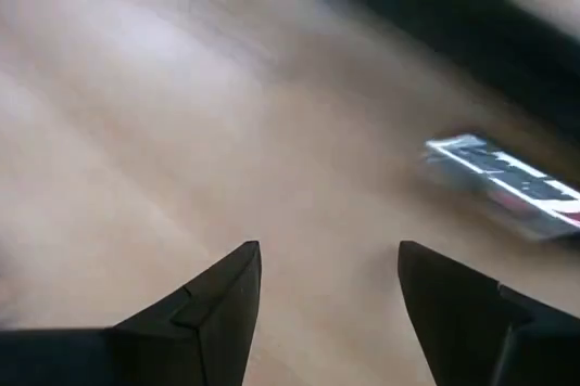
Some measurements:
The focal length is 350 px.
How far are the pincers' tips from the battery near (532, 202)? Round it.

Roughly 5 cm

